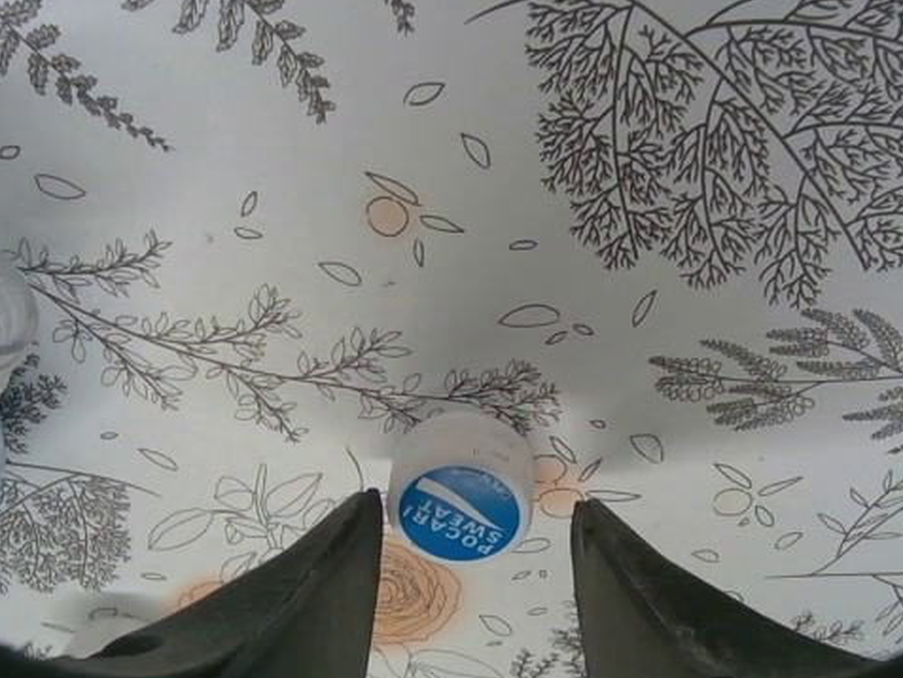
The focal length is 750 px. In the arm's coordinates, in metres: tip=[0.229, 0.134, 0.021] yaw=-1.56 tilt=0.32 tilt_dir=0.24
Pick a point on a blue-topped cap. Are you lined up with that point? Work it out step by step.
Blue-topped cap: at (460, 500)
Going straight down, the gripper lands at: (473, 511)
Offset right in the image ≈ -0.003 m
Offset up in the image ≈ 0.005 m
Image right, in the arm's axes = (cos(yaw), sin(yaw)) = (cos(-1.56), sin(-1.56)) = (0.011, -1.000)
Image up, in the arm's axes = (-sin(yaw), cos(yaw)) = (1.000, 0.011)
Move = offset right × image right + offset up × image up = -0.003 × (0.011, -1.000) + 0.005 × (1.000, 0.011) = (0.005, 0.003) m
Goal = tip + move = (0.229, 0.134) + (0.005, 0.003) = (0.234, 0.137) m
Length of the move = √(0.005² + 0.003²) = 0.006 m
Lined up (within 0.02 m)? 0.006 < 0.02, so yes
